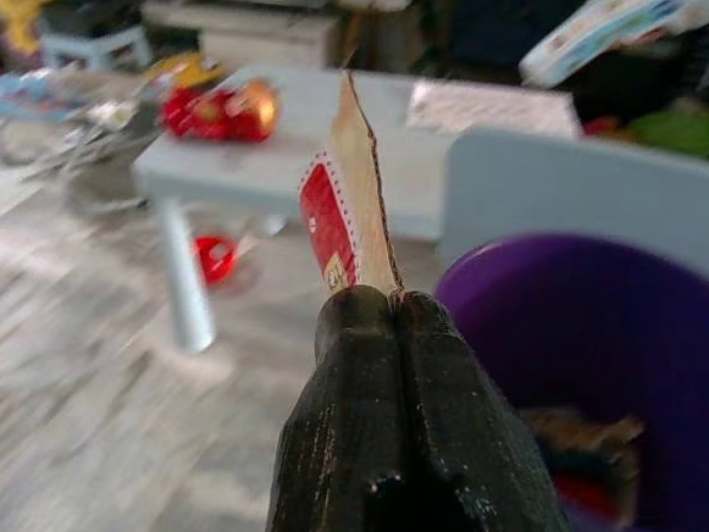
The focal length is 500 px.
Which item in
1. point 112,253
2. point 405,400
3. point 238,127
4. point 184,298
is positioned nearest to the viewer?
point 405,400

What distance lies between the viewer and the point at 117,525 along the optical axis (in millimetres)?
809

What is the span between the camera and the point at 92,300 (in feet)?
3.848

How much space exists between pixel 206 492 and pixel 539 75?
1.176 meters

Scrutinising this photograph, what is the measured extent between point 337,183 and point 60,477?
0.967 m

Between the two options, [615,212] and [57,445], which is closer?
[615,212]

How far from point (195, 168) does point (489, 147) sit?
1.574 ft

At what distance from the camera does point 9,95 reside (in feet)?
4.356

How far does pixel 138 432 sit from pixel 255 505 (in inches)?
10.75

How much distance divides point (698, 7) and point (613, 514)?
1.096m

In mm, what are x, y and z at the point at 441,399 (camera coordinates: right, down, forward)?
(11, 17, 62)

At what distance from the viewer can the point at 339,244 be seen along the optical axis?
150 mm

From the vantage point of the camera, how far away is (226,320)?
3.722 ft

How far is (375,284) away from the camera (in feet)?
0.413

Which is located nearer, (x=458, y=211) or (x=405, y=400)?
(x=405, y=400)

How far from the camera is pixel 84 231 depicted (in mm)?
1361

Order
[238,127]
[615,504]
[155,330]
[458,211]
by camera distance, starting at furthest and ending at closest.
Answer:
1. [155,330]
2. [238,127]
3. [458,211]
4. [615,504]

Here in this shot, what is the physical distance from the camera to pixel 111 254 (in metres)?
1.295

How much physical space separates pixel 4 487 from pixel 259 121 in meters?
0.768

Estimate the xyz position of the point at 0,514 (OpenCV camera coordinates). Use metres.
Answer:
(-0.592, 0.416, 0.817)

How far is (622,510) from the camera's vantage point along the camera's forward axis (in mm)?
459

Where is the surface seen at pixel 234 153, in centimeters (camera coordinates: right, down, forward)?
(-20.1, -18.9, 83.0)

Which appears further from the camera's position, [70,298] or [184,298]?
[70,298]
